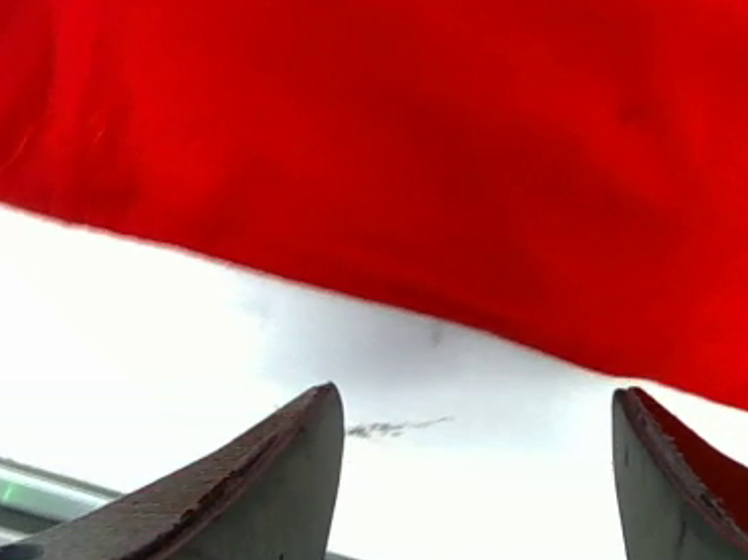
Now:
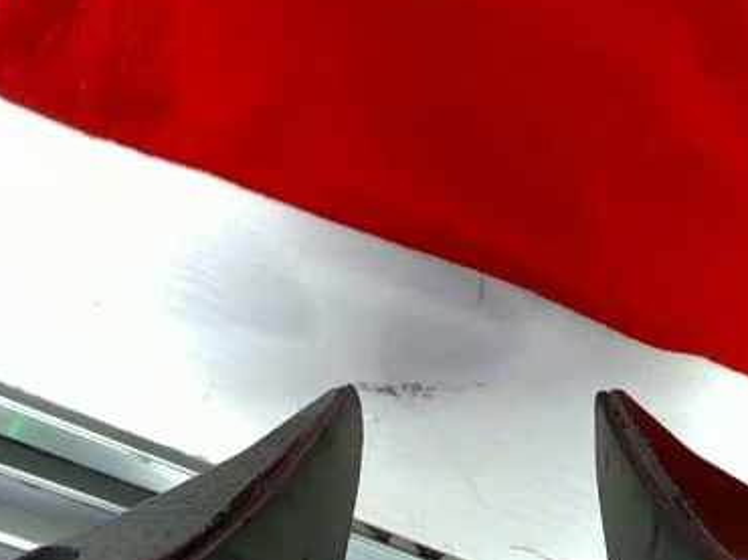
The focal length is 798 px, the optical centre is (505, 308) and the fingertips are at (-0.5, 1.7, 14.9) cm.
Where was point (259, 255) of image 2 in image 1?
[228, 323]
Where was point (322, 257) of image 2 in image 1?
[286, 319]
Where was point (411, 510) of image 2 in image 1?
[393, 543]
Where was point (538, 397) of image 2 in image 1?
[500, 428]
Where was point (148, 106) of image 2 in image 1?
[117, 191]
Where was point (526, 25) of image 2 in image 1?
[455, 92]
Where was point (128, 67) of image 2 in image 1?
[96, 158]
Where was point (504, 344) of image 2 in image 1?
[463, 382]
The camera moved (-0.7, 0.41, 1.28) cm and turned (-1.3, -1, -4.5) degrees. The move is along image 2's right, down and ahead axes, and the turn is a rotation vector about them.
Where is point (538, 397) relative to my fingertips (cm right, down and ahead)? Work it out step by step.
Match in image 1: (500, 428)
Lens distortion: small
With the camera's turn undone = (500, 428) rotated by (1.3, 1, 4.5) degrees = (505, 409)
Disparity in x = 505 - 538 = -33 px
Pixels from centre = 505 - 505 = 0 px
Depth = (focal length × move right - pixels from centre × move ahead) / disparity = (798 × (-0.7) - 0 × 1.28) / (-33) = (-558.6 - 0) / (-33) = -558.6 / (-33) = 16.9 cm
Right of the camera = (x - centre x) × depth / focal length = (538 - 505) × 16.9 / 798 = 0.7 cm
Down from the camera = (y - centre y) × depth / focal length = (397 - 308) × 16.9 / 798 = 1.9 cm
Offset = (right, down, depth) - fingertips = (0.7, 1.9, 16.9) - (-0.5, 1.7, 14.9) = (1.2, 0.2, 2.0) cm
Between the fingers? maybe
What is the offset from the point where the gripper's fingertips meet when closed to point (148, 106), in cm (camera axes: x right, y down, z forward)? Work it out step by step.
Match in image 1: (117, 191)
Lens distortion: small
With the camera's turn undone = (117, 191) rotated by (1.3, 1, 4.5) degrees = (144, 144)
Disparity in y = 144 - 106 = 38 px
Pixels from centre = 144 - 308 = -164 px
Depth = (focal length × move down - pixels from centre × move ahead) / disparity = (798 × 0.41 - (-164) × 1.28) / 38 = (327.18 - (-209.92)) / 38 = 537.1 / 38 = 14.1 cm
Right of the camera = (x - centre x) × depth / focal length = (148 - 505) × 14.1 / 798 = -6.3 cm
Down from the camera = (y - centre y) × depth / focal length = (106 - 308) × 14.1 / 798 = -3.6 cm
Offset = (right, down, depth) - fingertips = (-6.3, -3.6, 14.1) - (-0.5, 1.7, 14.9) = (-5.8, -5.3, -0.8) cm
Between the fingers? no
